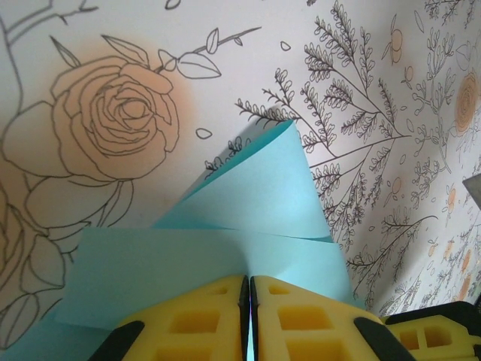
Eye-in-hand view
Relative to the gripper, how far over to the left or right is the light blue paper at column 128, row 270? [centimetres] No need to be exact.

Something like 3 cm to the left.

